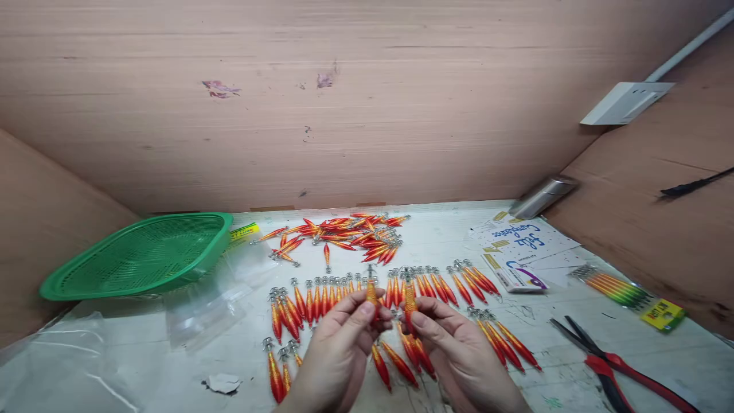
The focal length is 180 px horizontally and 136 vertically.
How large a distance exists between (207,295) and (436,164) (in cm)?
64.6

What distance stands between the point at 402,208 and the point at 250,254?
46.8 cm

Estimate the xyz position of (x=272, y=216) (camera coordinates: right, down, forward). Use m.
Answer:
(-0.278, 0.037, 0.566)

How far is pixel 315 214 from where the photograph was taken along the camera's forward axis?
1.862ft

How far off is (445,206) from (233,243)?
0.68m

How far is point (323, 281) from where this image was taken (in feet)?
1.31

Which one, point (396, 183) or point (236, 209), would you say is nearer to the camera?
point (396, 183)

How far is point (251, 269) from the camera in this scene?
0.43m

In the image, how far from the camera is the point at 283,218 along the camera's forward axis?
1.867 feet

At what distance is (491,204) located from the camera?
635mm

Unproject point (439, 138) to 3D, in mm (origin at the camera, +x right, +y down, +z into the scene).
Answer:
(169, -196, 386)

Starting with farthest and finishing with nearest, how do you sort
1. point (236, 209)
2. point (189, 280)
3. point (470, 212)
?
1. point (470, 212)
2. point (236, 209)
3. point (189, 280)

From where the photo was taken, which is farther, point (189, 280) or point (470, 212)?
point (470, 212)

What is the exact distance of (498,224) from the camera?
0.57m

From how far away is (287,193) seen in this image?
19.20 inches

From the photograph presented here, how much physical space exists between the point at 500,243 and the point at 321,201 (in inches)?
20.68

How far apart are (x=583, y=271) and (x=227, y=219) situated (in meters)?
0.89

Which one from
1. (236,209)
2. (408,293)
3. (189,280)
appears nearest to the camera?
(408,293)

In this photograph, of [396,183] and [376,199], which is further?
[376,199]

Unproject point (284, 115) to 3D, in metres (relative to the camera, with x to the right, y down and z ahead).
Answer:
(-0.139, -0.219, 0.325)

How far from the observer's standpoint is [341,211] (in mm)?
570

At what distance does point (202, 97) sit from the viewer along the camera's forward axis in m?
0.29

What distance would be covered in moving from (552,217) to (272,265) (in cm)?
82.0
